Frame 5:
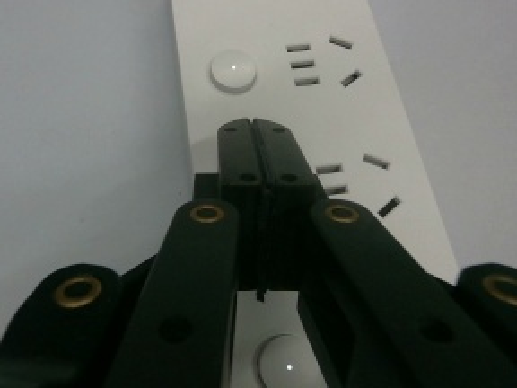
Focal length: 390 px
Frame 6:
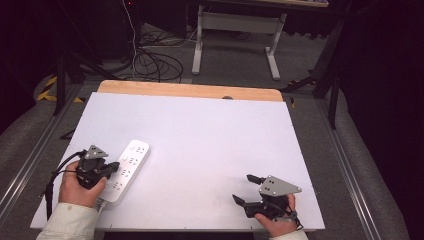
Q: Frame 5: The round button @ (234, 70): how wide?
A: 0.6 in.
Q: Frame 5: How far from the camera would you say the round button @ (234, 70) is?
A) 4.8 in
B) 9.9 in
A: A)
